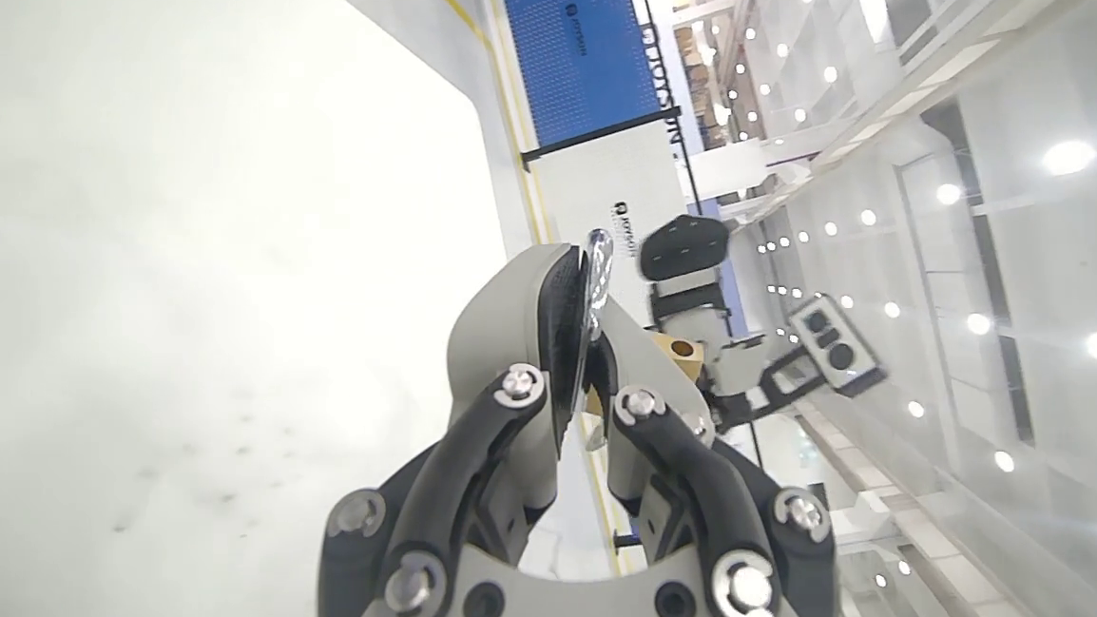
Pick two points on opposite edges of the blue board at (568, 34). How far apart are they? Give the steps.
Actual size ≈ 80.6 cm
Edge pixels: (516, 47), (635, 18)
Size in pixels = √((635 − 516)² + (47 − 18)²) = 122 px
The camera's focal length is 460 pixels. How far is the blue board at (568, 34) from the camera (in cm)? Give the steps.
Distance = focal length × actual size ÷ size in pixels = 460 × 80.6 ÷ 122 = 303.9 cm
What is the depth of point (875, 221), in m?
6.80
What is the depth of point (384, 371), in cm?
37.3
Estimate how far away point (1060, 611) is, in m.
4.86
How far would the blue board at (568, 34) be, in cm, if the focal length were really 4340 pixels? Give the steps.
Distance = focal length × actual size ÷ size in pixels = 4340 × 80.6 ÷ 122 = 2867.2 cm
